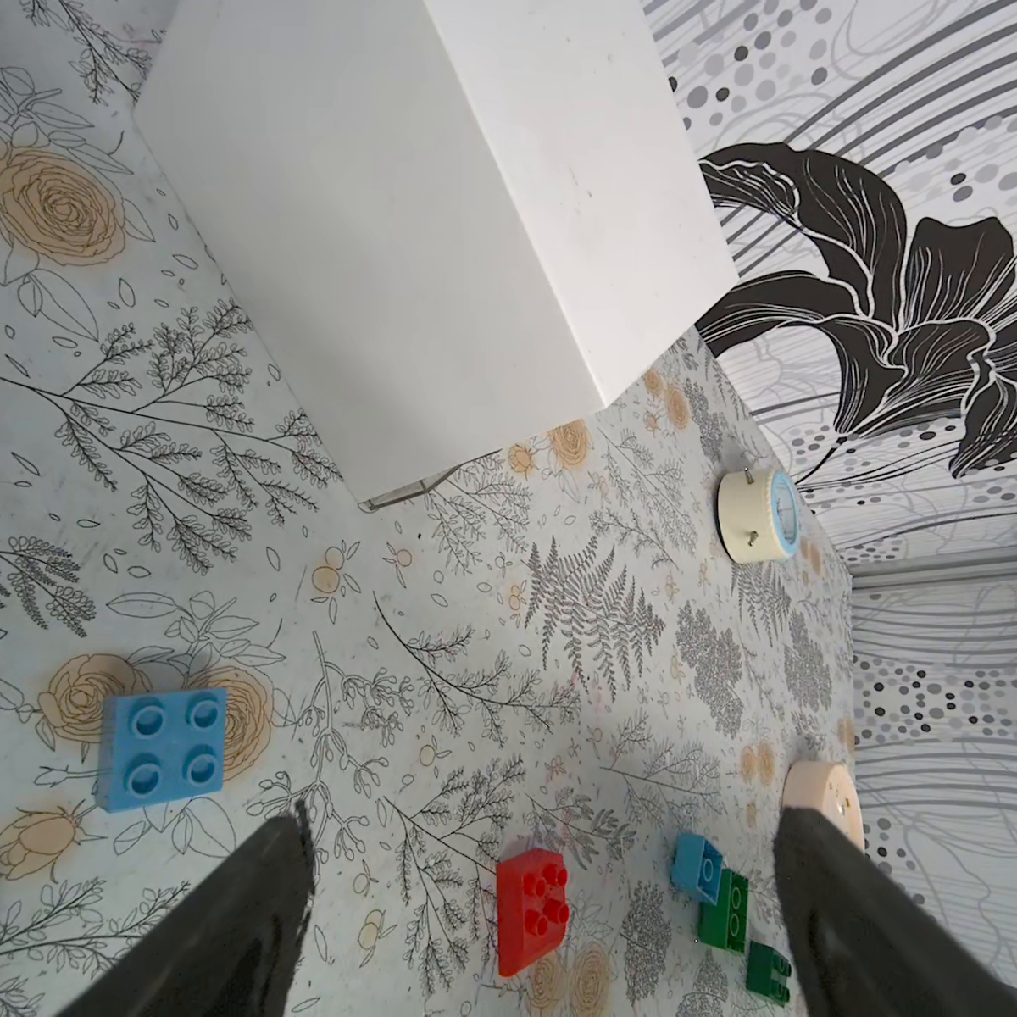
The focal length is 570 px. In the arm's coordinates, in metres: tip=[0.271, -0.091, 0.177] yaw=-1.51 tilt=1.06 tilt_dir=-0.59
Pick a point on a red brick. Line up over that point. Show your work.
Red brick: at (533, 906)
Where the gripper would land: (209, 770)
Offset right in the image ≈ 0.164 m
Offset up in the image ≈ -0.073 m
Image right, in the arm's axes = (cos(yaw), sin(yaw)) = (cos(-1.51), sin(-1.51)) = (0.061, -0.998)
Image up, in the arm's axes = (-sin(yaw), cos(yaw)) = (0.998, 0.061)
Move = offset right * image right + offset up * image up = 0.164 * (0.061, -0.998) + (-0.073) * (0.998, 0.061) = (-0.063, -0.168) m
New position = tip + move = (0.271, -0.091) + (-0.063, -0.168) = (0.208, -0.259) m
Distance to move = sqrt((-0.063)^2 + (-0.168)^2) = 0.179 m
Lined up to begin with (within 0.02 m)? 0.179 >= 0.02, so no
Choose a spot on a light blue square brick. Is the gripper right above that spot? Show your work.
Light blue square brick: at (163, 748)
Where the gripper would land: (209, 770)
Offset right in the image ≈ -0.014 m
Offset up in the image ≈ 0.007 m
Image right, in the arm's axes = (cos(yaw), sin(yaw)) = (cos(-1.51), sin(-1.51)) = (0.061, -0.998)
Image up, in the arm's axes = (-sin(yaw), cos(yaw)) = (0.998, 0.061)
Move = offset right * image right + offset up * image up = -0.014 * (0.061, -0.998) + 0.007 * (0.998, 0.061) = (0.006, 0.014) m
New position = tip + move = (0.271, -0.091) + (0.006, 0.014) = (0.277, -0.077) m
Distance to move = sqrt(0.006^2 + 0.014^2) = 0.015 m
Lined up (within 0.02 m)? 0.015 < 0.02, so yes
